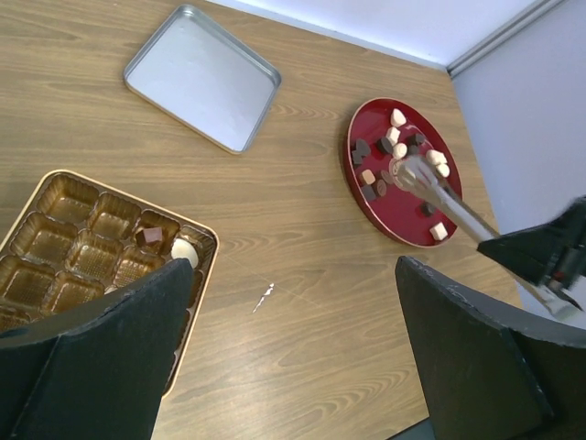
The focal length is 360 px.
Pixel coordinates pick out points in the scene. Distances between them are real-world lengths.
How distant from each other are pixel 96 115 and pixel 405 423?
59.6 cm

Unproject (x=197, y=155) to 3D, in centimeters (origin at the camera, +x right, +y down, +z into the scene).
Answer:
(-13.2, -9.0, 47.7)

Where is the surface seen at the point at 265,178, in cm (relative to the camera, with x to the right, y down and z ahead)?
(-4.5, -6.5, 52.3)

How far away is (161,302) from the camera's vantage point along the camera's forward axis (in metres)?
0.116

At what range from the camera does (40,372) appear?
6.2cm

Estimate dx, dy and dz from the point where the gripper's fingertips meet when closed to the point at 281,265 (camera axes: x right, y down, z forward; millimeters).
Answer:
(-18, 41, 347)

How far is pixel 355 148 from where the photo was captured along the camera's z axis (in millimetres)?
621

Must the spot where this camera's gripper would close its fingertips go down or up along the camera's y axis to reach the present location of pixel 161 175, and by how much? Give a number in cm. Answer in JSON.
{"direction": "up", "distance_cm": 7.6}

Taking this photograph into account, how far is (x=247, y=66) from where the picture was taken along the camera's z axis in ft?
1.860

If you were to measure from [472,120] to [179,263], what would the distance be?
97.0cm

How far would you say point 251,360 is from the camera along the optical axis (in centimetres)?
43.7

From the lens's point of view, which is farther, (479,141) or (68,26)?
(479,141)

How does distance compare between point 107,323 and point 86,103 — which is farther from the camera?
point 86,103

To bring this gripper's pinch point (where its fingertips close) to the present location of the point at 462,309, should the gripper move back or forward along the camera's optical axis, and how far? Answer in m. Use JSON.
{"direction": "back", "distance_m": 0.059}

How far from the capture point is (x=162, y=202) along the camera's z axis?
435mm

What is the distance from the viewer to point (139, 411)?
0.100 meters

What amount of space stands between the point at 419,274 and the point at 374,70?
71.6 centimetres

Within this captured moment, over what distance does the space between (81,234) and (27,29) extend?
26.1cm

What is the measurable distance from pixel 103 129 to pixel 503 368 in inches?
18.31

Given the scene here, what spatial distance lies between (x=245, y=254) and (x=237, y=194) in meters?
0.084

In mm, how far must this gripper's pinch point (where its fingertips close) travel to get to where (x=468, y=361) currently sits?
78

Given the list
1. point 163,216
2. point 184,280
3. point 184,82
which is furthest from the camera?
point 184,82

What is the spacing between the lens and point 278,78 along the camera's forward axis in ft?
1.916

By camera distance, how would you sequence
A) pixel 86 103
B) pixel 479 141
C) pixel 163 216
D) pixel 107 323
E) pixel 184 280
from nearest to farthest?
pixel 107 323, pixel 184 280, pixel 163 216, pixel 86 103, pixel 479 141

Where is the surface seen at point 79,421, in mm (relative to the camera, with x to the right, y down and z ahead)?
(-45, 42, 74)

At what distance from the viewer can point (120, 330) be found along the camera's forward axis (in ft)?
0.293
